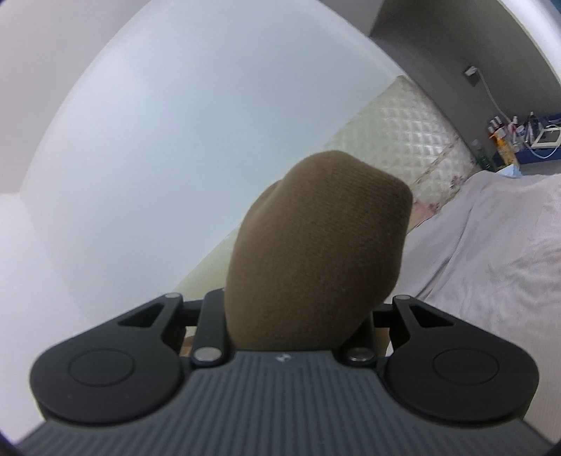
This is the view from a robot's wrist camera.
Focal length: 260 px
Prompt: Can you tell how far the brown garment @ [316, 246] is from the camera?
(1) 2 centimeters (2) 4 centimeters (3) 12 centimeters (4) 7 centimeters
Response: (4) 7 centimeters

Prompt: Can you tell how far the point at [176, 29] is from the camera?
(1) 29 centimeters (2) 101 centimeters (3) 15 centimeters (4) 54 centimeters
Response: (2) 101 centimeters

Prompt: Can you tell how far the point at [189, 216] is from the camera?
(1) 54 centimeters (2) 108 centimeters
Response: (2) 108 centimeters

Prompt: Can you tell how far the point at [161, 91] is from the camera?
(1) 105 centimeters (2) 50 centimeters
Response: (1) 105 centimeters

Prompt: Can you tell how far the point at [297, 54] is from the camera?
(1) 98 centimeters (2) 11 centimeters (3) 22 centimeters (4) 47 centimeters
Response: (1) 98 centimeters

Prompt: Can you tell how far the point at [198, 257] is from the camera?
(1) 109 centimeters (2) 205 centimeters
Response: (1) 109 centimeters

Prompt: What is the direct line distance between the brown garment @ [316, 246] and the point at [307, 345]? Round it.
Response: 3 centimeters

Prompt: Judging by depth only, is the point at [307, 345] nearer to the viewer than the point at [203, 219]?
(1) No (2) Yes
Response: (2) Yes

